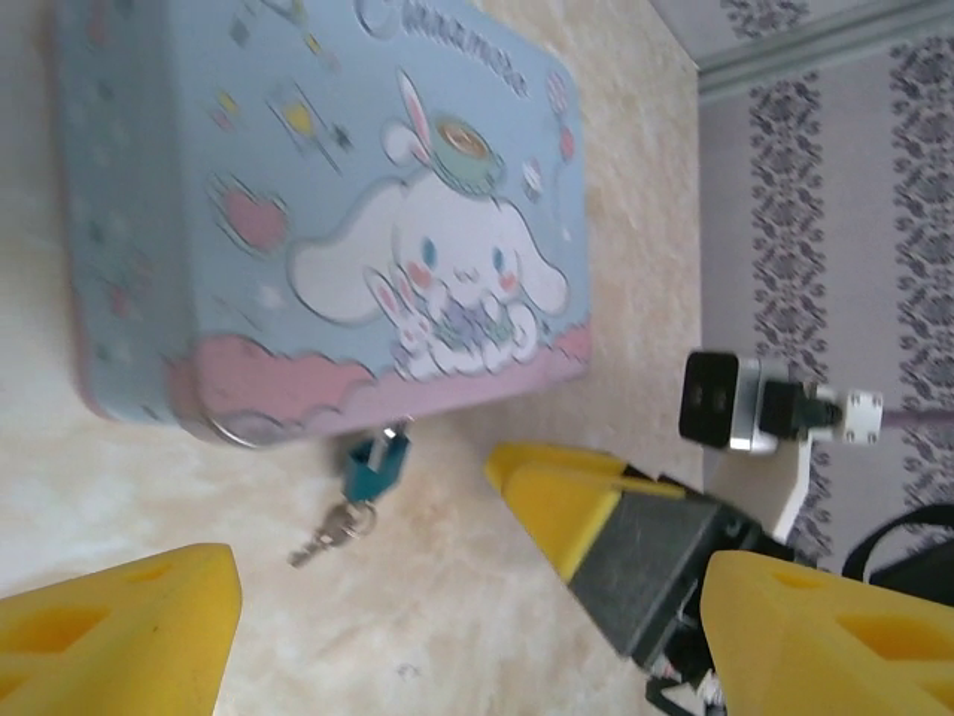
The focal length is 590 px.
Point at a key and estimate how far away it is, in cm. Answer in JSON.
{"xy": [349, 521], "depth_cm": 24.1}
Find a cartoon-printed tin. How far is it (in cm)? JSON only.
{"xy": [325, 194], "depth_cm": 14.1}
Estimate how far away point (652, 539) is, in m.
0.192
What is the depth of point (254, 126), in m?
0.126
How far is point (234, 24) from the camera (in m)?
0.123
